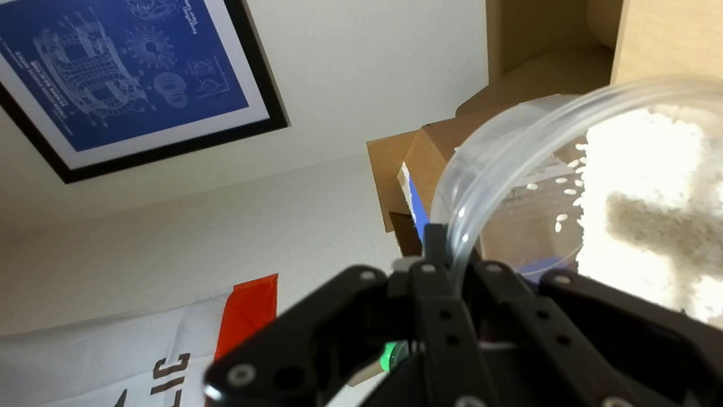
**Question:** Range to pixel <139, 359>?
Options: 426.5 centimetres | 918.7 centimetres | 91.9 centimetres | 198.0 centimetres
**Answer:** 91.9 centimetres

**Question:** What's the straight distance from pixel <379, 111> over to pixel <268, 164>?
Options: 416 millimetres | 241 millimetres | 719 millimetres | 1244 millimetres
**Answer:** 416 millimetres

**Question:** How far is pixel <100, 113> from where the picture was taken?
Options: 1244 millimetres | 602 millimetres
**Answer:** 1244 millimetres

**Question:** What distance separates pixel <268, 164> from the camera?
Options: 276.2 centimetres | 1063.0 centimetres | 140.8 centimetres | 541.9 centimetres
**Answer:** 140.8 centimetres

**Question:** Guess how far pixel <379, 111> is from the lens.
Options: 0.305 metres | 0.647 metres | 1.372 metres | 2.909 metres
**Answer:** 1.372 metres

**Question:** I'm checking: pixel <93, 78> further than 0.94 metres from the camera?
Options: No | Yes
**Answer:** Yes

